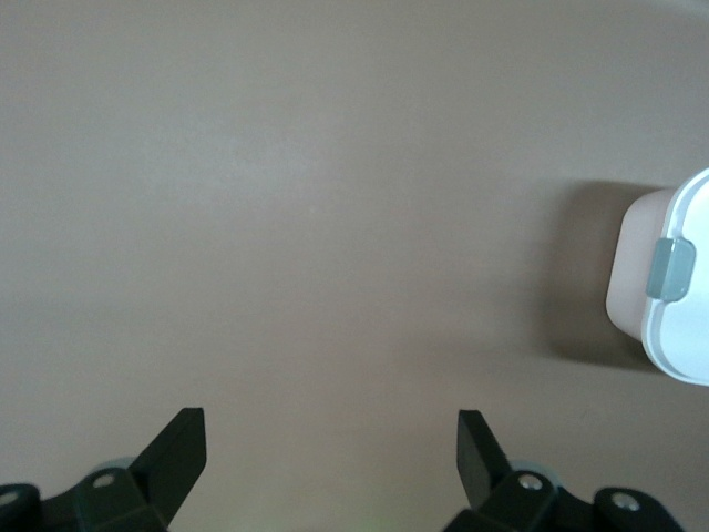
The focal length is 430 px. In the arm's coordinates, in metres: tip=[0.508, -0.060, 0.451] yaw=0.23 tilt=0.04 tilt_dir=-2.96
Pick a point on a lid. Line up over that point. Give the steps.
Lid: at (676, 324)
Going straight down, the gripper lands at: (364, 287)
Error right in the picture ≈ 0.332 m
Error up in the picture ≈ -0.023 m
Picture right, in the arm's axes = (cos(yaw), sin(yaw)) = (cos(0.23), sin(0.23)) = (0.974, 0.228)
Picture up, in the arm's axes = (-sin(yaw), cos(yaw)) = (-0.228, 0.974)
Move = error right * picture right + error up * picture up = 0.332 * (0.974, 0.228) + (-0.023) * (-0.228, 0.974) = (0.329, 0.053) m
New position = tip + move = (0.508, -0.060) + (0.329, 0.053) = (0.837, -0.007) m
Length of the move = sqrt(0.329^2 + 0.053^2) = 0.333 m
Lined up already (within 0.02 m)? 0.333 >= 0.02, so no
